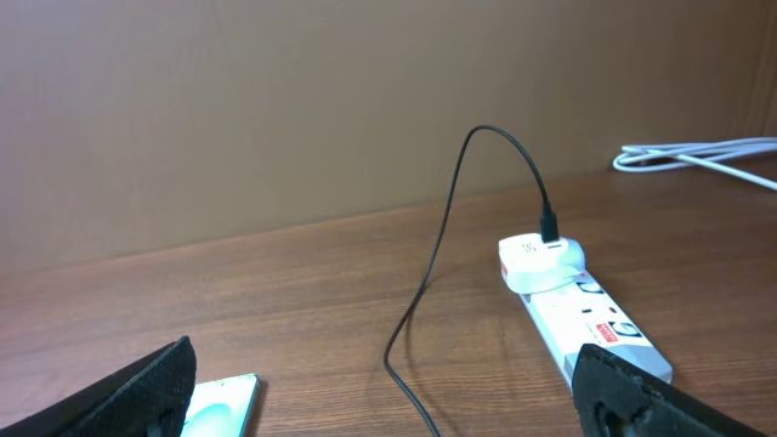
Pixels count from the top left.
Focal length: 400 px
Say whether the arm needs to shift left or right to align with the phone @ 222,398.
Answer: left
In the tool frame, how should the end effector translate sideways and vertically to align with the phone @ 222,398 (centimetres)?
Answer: 14.1 left; 21.2 down
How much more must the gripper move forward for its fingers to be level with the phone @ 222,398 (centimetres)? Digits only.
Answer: 17.0
